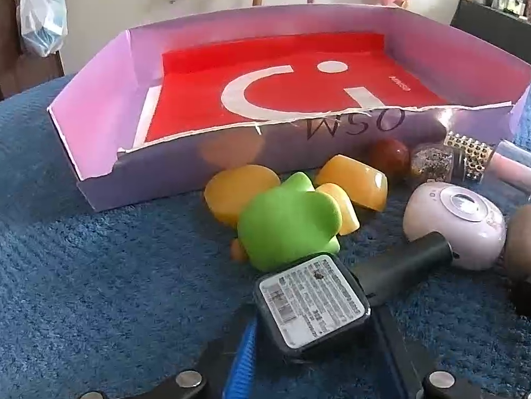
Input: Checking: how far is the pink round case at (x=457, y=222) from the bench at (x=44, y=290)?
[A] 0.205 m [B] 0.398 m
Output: A
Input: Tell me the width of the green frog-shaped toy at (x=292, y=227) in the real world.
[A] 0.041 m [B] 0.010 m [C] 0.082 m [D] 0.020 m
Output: A
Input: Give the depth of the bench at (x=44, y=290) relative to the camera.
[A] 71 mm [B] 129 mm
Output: B
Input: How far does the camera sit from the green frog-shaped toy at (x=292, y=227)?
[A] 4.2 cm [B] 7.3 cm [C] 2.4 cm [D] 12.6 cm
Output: D
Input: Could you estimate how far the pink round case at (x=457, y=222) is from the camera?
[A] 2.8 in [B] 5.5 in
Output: B
